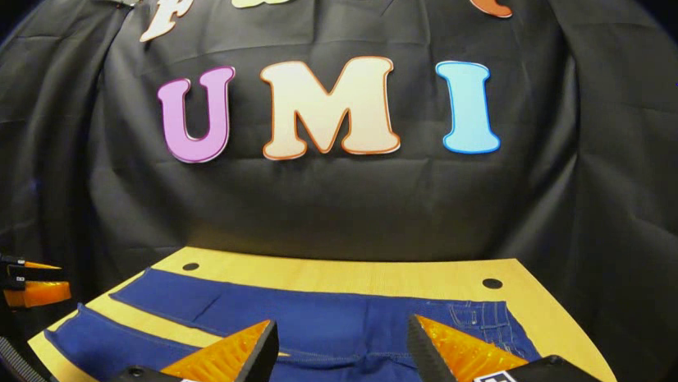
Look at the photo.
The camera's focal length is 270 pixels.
the surface at (333,133) observed depth (centimetres): 68
the surface at (527,249) observed depth (centimetres): 70
the surface at (524,366) observed depth (centimetres): 6
the surface at (497,95) observed depth (centimetres): 62
the surface at (344,352) observed depth (centimetres): 35
the surface at (417,187) observed depth (centimetres): 70
